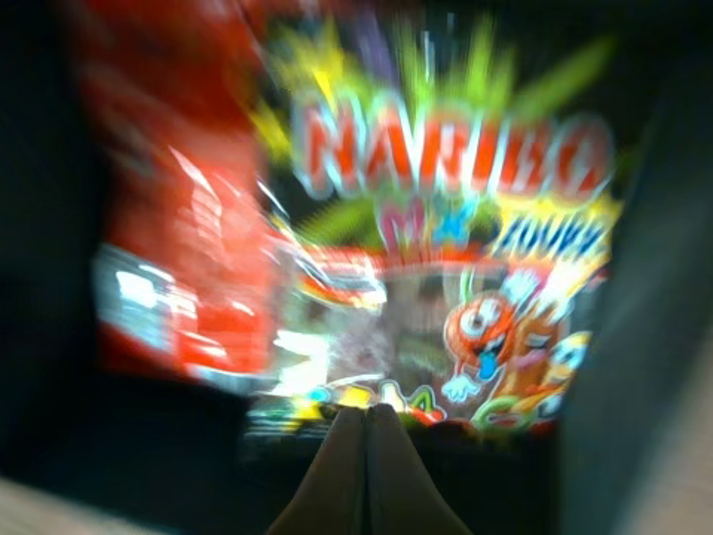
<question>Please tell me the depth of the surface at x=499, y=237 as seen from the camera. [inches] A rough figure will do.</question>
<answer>Approximately 6 inches.</answer>
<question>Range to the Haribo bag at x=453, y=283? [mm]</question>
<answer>It's about 154 millimetres away.</answer>
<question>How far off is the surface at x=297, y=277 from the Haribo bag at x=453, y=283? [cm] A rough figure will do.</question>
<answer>approx 5 centimetres</answer>
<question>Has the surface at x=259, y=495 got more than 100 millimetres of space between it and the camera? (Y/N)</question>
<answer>Y</answer>
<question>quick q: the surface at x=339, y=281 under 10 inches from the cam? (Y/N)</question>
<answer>Y</answer>
